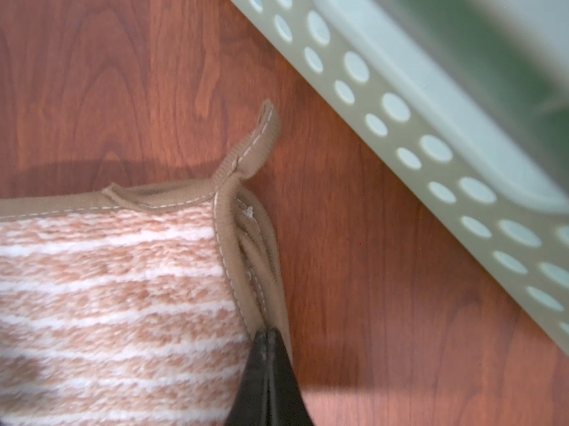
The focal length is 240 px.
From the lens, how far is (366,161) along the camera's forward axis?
107 millimetres

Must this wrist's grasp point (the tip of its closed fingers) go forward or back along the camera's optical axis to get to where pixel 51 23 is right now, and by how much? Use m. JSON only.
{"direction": "forward", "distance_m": 0.018}

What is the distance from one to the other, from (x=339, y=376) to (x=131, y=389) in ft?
0.273

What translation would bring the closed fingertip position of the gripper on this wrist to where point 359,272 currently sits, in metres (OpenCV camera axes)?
(0.036, -0.025, 0.011)

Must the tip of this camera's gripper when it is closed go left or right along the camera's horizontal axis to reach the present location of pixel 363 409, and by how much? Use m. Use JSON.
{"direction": "right", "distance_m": 0.038}

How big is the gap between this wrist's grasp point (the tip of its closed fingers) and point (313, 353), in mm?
21

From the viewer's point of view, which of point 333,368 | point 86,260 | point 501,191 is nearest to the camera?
point 501,191

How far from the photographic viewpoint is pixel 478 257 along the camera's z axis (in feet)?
0.325

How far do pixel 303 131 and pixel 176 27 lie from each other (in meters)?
0.077

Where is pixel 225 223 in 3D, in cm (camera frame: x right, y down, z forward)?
(-2.3, 0.4, 9.1)

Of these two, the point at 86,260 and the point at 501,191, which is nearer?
the point at 501,191

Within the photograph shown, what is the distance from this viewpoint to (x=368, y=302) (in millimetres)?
107

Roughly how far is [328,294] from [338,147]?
6.1cm

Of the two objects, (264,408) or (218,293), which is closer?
(264,408)

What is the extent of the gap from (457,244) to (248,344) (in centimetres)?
9.5

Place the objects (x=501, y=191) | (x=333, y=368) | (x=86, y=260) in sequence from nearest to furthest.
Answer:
(x=501, y=191)
(x=86, y=260)
(x=333, y=368)

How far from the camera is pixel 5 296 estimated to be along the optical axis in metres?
0.084

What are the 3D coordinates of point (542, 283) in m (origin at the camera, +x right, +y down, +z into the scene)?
(0.082, 0.021, 0.080)

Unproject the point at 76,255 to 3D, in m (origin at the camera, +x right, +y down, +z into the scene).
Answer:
(-0.077, 0.015, 0.085)

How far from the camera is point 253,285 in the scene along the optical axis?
0.096 m

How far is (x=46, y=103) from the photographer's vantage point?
11.3 cm

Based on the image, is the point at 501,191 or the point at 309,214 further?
the point at 309,214

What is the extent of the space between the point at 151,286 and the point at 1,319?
57 millimetres

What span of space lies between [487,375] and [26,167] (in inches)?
9.02

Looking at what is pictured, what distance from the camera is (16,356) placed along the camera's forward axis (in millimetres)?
85

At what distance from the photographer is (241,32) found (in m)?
0.110

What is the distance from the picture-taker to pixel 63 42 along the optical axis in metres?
0.113
